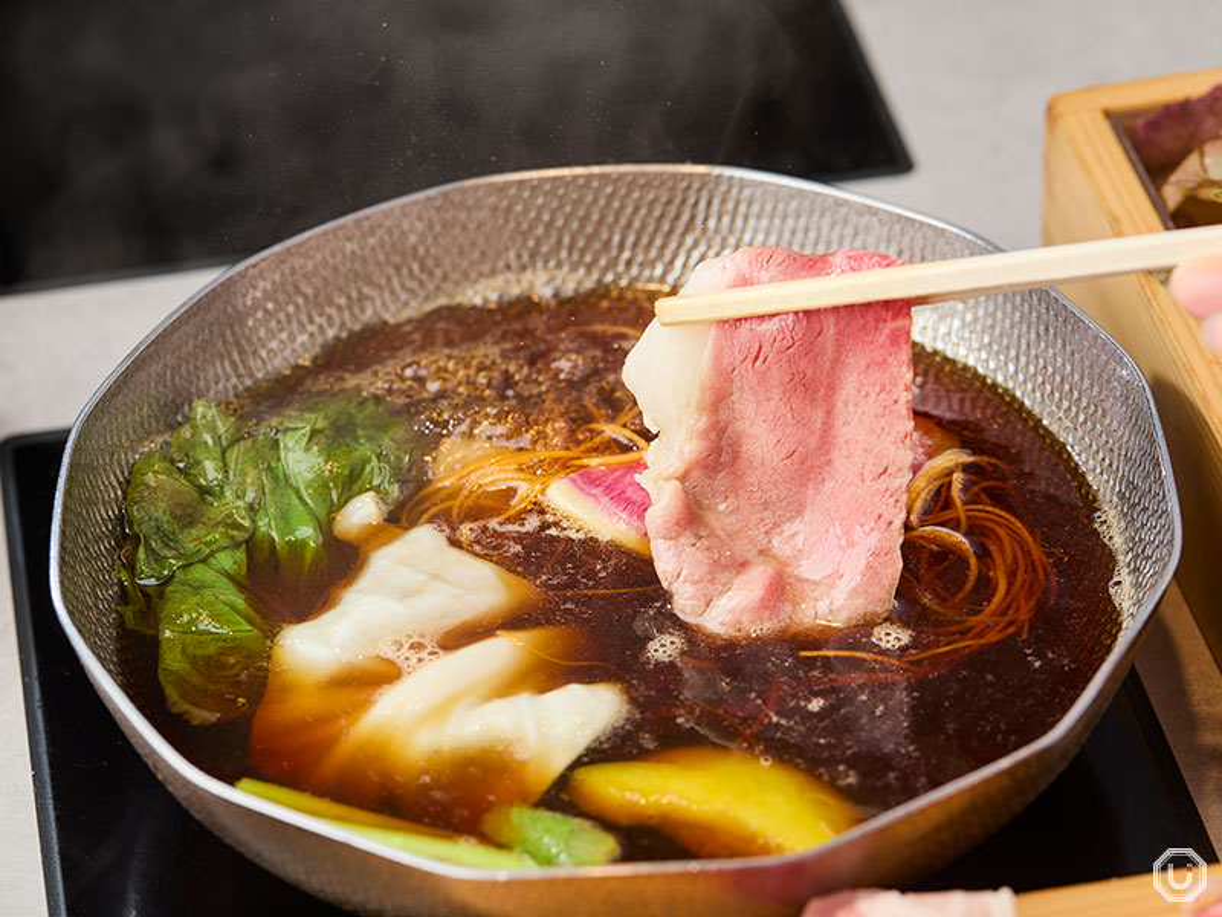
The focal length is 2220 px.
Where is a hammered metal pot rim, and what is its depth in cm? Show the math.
Pixel: (631, 867)
Edge pixels: (51, 584), (1173, 554)
Size in the image = sqrt((1173 - 51)^2 + (584 - 554)^2) = 1122 px
True size ≈ 19.8 cm
Depth = focal length * true size / size in the image = 2220 * 19.8 / 1122 = 39.2 cm
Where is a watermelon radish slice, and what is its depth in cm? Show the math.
Pixel: (605, 503)
Edge pixels: (555, 482), (643, 521)
Size in the image = sqrt((643 - 555)^2 + (521 - 482)^2) = 96 px
True size ≈ 2.1 cm
Depth = focal length * true size / size in the image = 2220 * 2.1 / 96 = 48.6 cm
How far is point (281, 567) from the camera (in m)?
0.47
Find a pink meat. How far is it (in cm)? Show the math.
Pixel: (778, 453)
Edge pixels: (772, 633), (787, 251)
Size in the image = sqrt((787 - 772)^2 + (633 - 251)^2) = 382 px
True size ≈ 7.6 cm
Depth = focal length * true size / size in the image = 2220 * 7.6 / 382 = 44.2 cm
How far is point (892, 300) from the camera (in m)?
0.43
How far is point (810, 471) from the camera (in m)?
0.45
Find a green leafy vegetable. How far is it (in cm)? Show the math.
Pixel: (246, 531)
Edge pixels: (161, 677), (350, 393)
Size in the image = sqrt((350 - 161)^2 + (677 - 393)^2) = 341 px
True size ≈ 7.3 cm
Depth = focal length * true size / size in the image = 2220 * 7.3 / 341 = 47.5 cm
